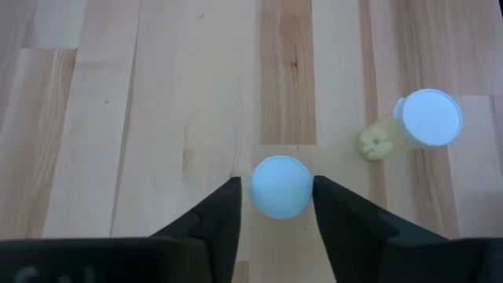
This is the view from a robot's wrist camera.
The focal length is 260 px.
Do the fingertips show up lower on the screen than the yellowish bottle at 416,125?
yes
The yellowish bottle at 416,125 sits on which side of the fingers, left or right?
right
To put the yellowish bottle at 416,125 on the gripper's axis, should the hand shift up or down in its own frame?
up
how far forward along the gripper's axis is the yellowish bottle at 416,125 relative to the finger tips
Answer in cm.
1.2 centimeters
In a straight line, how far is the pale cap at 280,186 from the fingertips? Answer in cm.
0.5 centimeters
